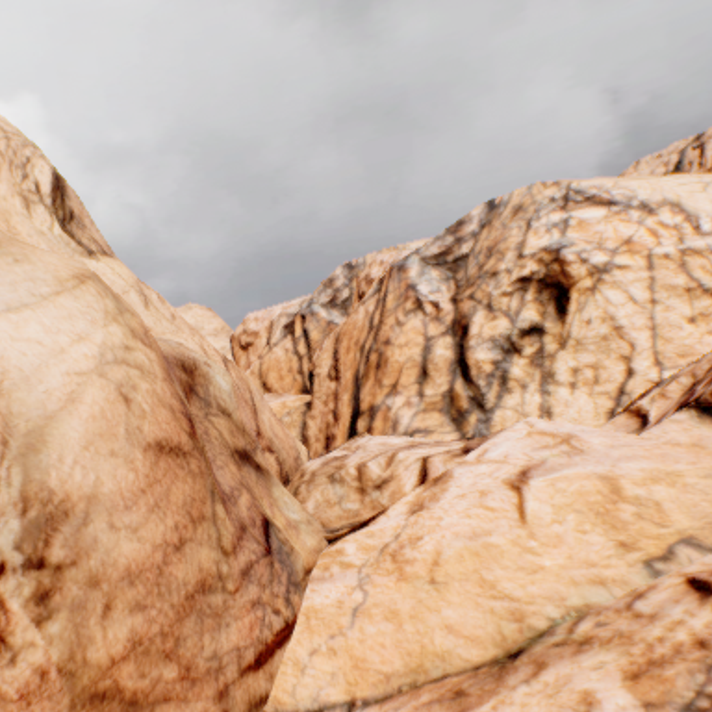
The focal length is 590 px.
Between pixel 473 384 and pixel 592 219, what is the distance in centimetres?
720

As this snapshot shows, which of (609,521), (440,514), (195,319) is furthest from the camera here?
(195,319)

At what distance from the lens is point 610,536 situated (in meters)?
9.39

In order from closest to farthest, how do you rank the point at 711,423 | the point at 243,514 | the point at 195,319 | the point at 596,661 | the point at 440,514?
the point at 596,661 → the point at 243,514 → the point at 440,514 → the point at 711,423 → the point at 195,319

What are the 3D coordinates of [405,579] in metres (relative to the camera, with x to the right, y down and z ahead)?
(0.78, 3.71, 9.56)

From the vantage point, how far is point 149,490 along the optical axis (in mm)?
6972

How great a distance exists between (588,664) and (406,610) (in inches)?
116

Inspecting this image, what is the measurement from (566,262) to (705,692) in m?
19.1

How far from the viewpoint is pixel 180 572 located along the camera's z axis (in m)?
7.11

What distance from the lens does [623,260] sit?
22275mm

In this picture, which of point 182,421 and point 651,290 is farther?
point 651,290

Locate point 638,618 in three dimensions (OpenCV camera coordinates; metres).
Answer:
(3.32, 3.17, 7.29)

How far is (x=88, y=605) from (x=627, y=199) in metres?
23.2

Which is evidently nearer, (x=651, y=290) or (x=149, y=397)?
(x=149, y=397)

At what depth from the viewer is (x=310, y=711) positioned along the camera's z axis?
8.34 m

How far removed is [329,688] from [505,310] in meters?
17.3

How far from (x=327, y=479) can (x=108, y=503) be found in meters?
7.61

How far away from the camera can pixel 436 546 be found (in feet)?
32.2

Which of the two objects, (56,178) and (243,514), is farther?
(56,178)

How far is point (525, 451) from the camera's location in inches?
450

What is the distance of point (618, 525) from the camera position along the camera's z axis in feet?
31.2

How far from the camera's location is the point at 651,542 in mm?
9218

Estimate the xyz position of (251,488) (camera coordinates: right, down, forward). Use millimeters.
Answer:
(-1952, 2470, 10536)
